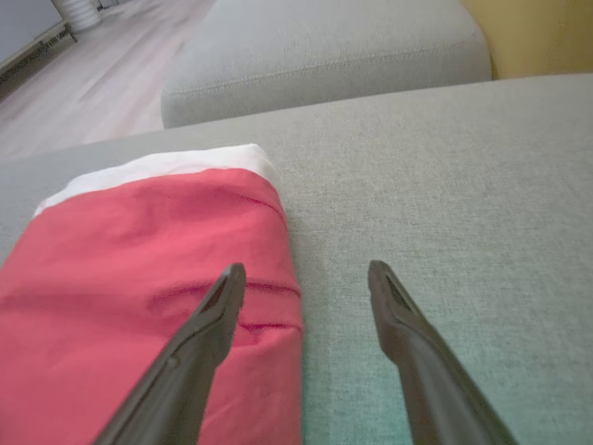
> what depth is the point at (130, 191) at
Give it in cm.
15.4 cm
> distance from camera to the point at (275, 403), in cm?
11.1 cm
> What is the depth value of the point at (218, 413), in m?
0.102 m
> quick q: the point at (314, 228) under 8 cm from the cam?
No
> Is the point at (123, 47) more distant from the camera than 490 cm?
No
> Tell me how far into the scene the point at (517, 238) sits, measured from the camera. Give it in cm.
16.5 cm
